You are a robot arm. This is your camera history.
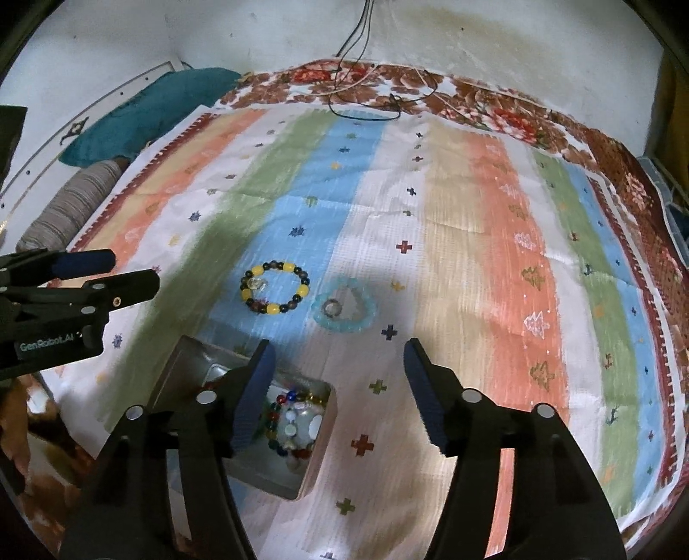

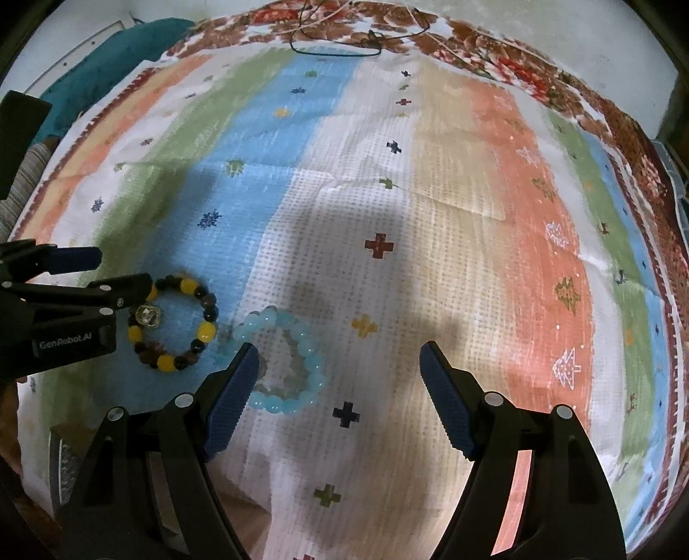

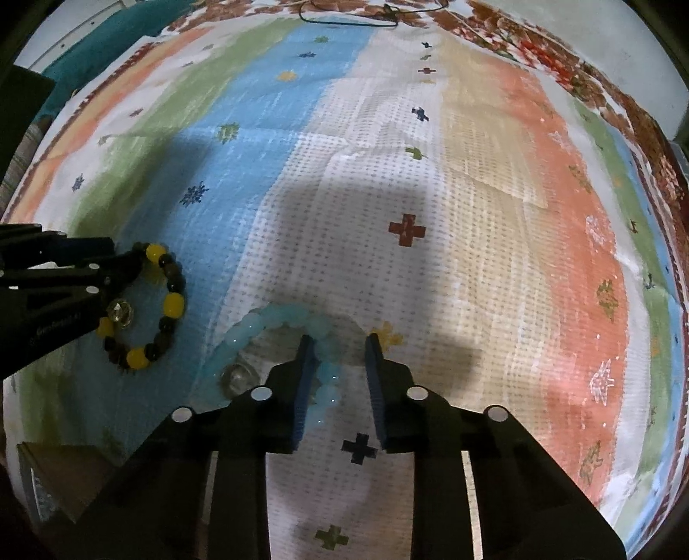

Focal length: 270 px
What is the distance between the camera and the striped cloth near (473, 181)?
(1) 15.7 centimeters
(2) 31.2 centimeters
(1) 15.7 centimeters

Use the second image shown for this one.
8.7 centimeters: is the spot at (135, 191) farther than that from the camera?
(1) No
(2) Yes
(2) Yes

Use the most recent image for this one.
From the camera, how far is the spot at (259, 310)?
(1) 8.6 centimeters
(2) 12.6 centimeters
(2) 12.6 centimeters

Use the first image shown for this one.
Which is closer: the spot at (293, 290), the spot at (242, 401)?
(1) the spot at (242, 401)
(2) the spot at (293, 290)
(1) the spot at (242, 401)

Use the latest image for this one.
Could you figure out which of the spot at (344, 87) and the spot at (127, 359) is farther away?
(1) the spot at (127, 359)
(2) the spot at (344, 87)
(2) the spot at (344, 87)

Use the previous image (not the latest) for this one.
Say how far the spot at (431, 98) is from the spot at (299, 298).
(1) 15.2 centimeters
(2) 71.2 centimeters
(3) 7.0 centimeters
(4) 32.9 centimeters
(4) 32.9 centimeters

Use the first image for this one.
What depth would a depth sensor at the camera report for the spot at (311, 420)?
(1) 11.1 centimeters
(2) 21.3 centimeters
(2) 21.3 centimeters

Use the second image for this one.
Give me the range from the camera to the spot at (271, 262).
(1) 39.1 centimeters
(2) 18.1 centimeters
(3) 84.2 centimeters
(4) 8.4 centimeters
(2) 18.1 centimeters

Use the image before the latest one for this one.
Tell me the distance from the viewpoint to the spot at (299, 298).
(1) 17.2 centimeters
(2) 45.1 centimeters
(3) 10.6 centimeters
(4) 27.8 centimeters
(1) 17.2 centimeters

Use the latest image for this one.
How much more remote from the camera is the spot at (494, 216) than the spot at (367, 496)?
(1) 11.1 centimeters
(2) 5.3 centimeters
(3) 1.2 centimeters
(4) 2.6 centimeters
(2) 5.3 centimeters

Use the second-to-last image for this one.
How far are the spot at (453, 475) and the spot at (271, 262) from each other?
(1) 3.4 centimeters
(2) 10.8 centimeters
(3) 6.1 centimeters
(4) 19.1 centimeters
(4) 19.1 centimeters

